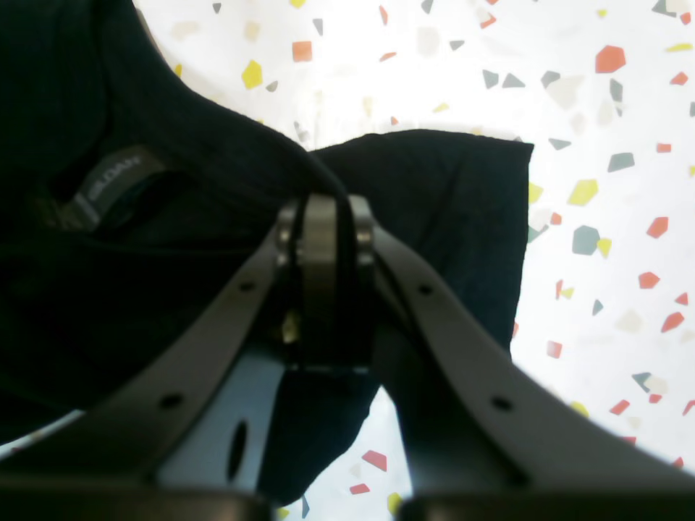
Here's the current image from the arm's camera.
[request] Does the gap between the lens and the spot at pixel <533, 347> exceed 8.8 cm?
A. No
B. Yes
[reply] B. Yes
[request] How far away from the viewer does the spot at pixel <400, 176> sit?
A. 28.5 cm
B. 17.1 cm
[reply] B. 17.1 cm
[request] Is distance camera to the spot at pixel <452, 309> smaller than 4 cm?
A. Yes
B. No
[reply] B. No
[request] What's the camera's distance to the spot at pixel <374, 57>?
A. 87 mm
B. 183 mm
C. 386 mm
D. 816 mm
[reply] B. 183 mm
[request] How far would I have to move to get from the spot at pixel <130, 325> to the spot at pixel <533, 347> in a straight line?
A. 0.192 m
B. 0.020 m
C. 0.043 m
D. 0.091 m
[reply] A. 0.192 m
